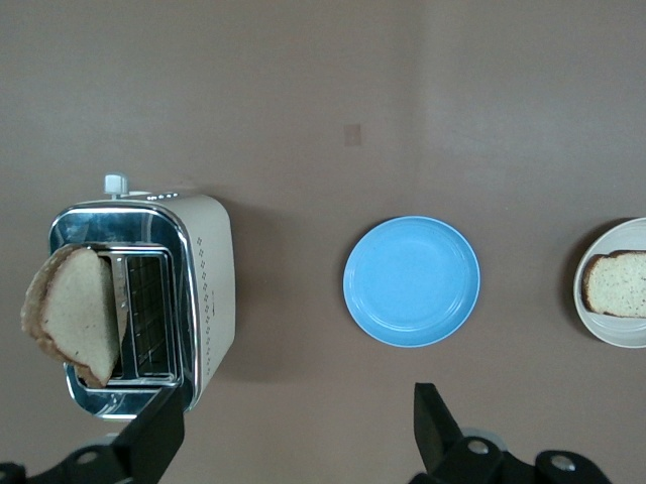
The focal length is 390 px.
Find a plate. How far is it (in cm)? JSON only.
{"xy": [411, 276], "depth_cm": 58.3}
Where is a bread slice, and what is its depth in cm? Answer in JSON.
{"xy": [68, 313], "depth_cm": 36.4}
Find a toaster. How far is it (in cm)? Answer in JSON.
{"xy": [165, 242], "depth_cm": 39.9}
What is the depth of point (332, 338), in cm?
61.0
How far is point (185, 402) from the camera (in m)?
0.437
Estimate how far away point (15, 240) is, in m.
0.585
